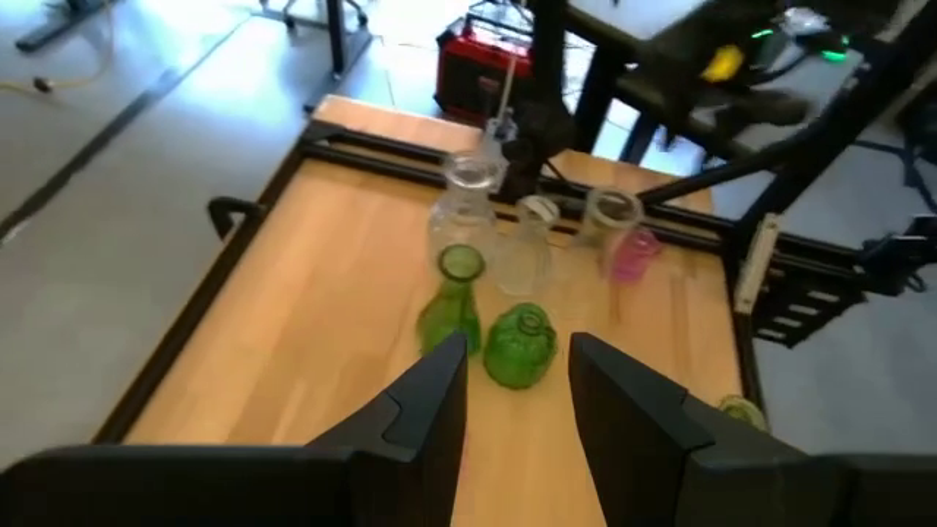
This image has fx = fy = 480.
Measured sideways from the fingers, the position of the green vase at x=521, y=335 is 0.031 metres to the right.
The forward distance from the fingertips along the tool axis to the green vase at x=521, y=335 is 0.267 metres.
